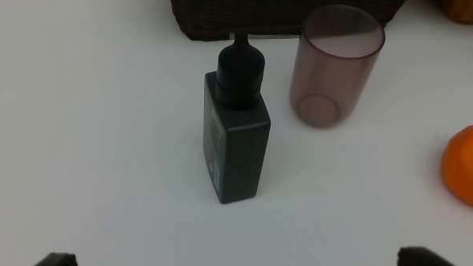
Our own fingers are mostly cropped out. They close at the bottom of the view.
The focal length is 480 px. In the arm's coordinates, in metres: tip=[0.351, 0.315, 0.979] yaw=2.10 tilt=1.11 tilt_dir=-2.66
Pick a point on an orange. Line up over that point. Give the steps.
Orange: pixel (458, 156)
Spot straight below the gripper: below the image
Offset right in the image ≈ 0.210 m
Offset up in the image ≈ 0.197 m
Image right, in the arm's axes = (cos(yaw), sin(yaw)) = (cos(2.10), sin(2.10)) = (-0.505, 0.863)
Image up, in the arm's axes = (-sin(yaw), cos(yaw)) = (-0.863, -0.505)
Move = offset right × image right + offset up × image up = 0.210 × (-0.505, 0.863) + 0.197 × (-0.863, -0.505) = (-0.276, 0.082) m
Target = tip + move = (0.351, 0.315) + (-0.276, 0.082) = (0.075, 0.397) m
Length of the move = √((-0.276)² + 0.082²) = 0.288 m
Lined up before the move (within 0.02 m)? 0.288 ≥ 0.02, so no
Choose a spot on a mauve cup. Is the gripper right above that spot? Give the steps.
Mauve cup: pixel (341, 42)
Spot straight below the gripper: below the image
Offset right in the image ≈ 0.112 m
Offset up in the image ≈ 0.279 m
Image right, in the arm's axes = (cos(yaw), sin(yaw)) = (cos(2.10), sin(2.10)) = (-0.505, 0.863)
Image up, in the arm's axes = (-sin(yaw), cos(yaw)) = (-0.863, -0.505)
Move = offset right × image right + offset up × image up = 0.112 × (-0.505, 0.863) + 0.279 × (-0.863, -0.505) = (-0.297, -0.044) m
Target = tip + move = (0.351, 0.315) + (-0.297, -0.044) = (0.054, 0.271) m
Length of the move = √((-0.297)² + (-0.044)²) = 0.300 m
Lined up (within 0.02 m)? 0.300 ≥ 0.02, so no
